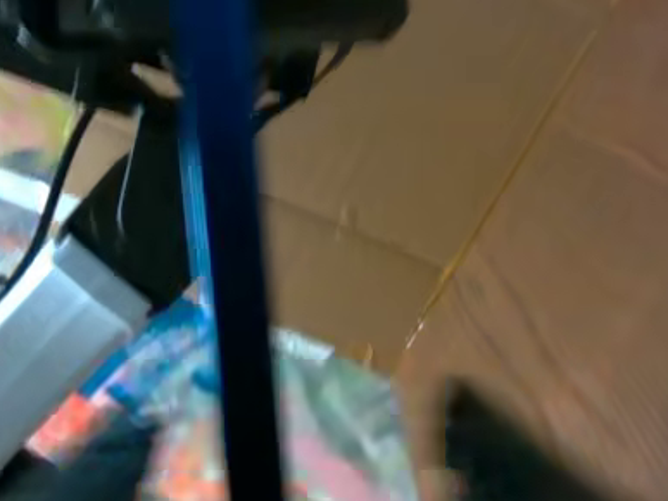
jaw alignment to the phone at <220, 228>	0.005 m to the left; 0.046 m up
